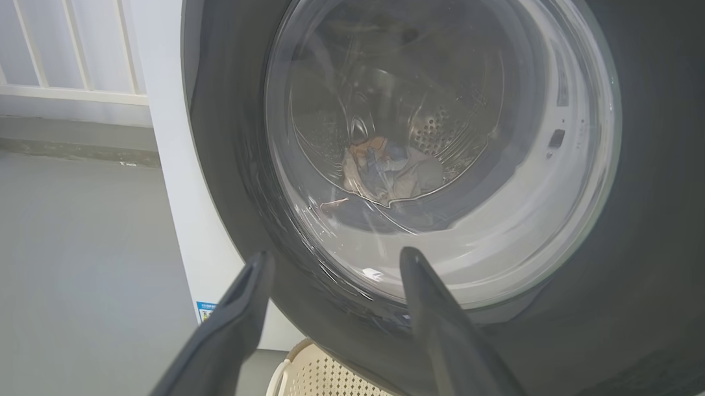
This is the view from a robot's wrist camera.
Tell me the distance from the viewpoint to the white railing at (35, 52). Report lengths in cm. It's 80.5 centimetres away.
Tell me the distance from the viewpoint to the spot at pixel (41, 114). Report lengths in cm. It's 93.6 centimetres away.
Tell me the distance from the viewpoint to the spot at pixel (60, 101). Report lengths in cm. It's 91.1 centimetres away.
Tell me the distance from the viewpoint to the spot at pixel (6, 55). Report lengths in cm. It's 80.7 centimetres away.
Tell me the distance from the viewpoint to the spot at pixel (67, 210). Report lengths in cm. It's 76.1 centimetres away.
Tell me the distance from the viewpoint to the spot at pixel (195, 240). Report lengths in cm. It's 43.9 centimetres away.
